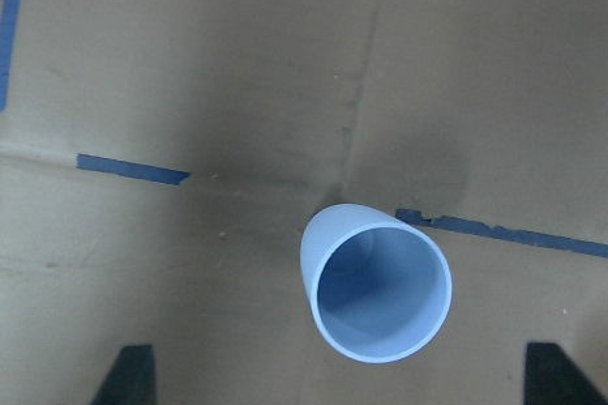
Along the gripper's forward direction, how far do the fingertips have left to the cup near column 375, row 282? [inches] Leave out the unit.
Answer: 9.6
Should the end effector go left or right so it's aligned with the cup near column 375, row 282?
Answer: right
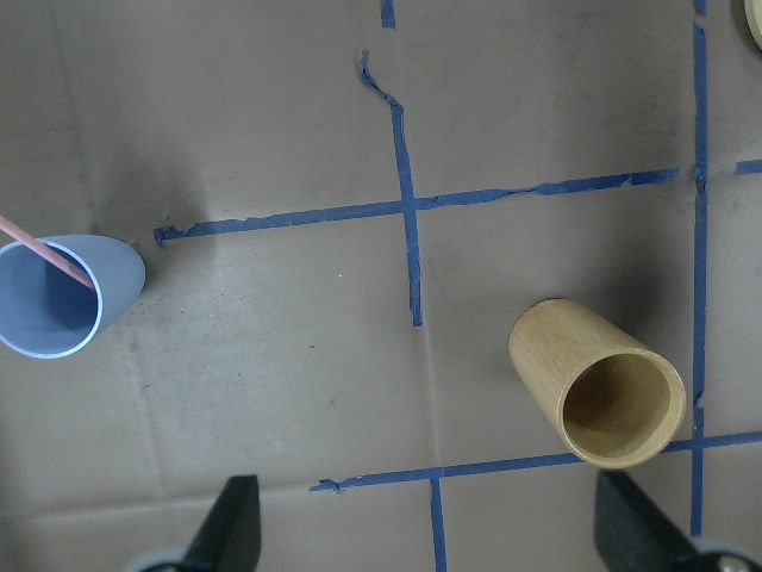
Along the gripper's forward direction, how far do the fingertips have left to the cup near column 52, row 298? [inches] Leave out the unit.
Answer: 9.8
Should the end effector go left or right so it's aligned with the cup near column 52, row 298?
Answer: left
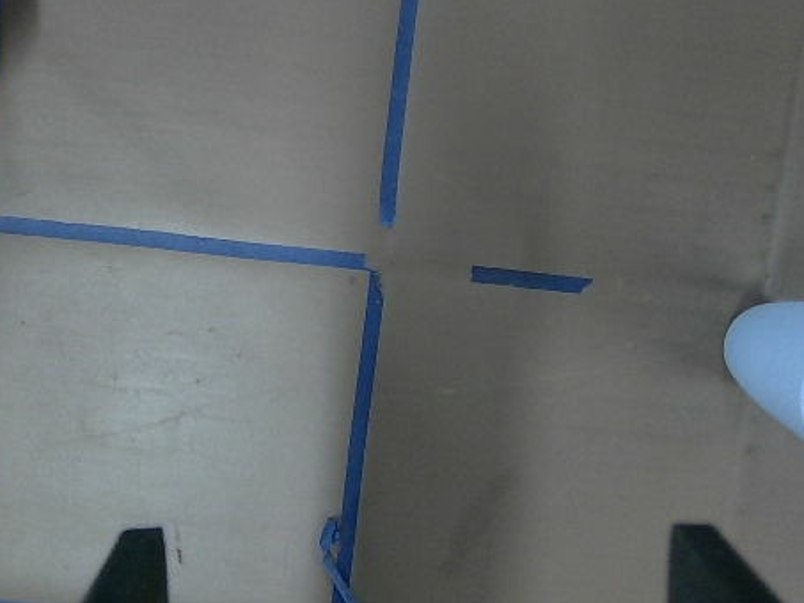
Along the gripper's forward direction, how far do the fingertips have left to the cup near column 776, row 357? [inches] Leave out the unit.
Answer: 10.7
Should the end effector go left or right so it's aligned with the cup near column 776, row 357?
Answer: right
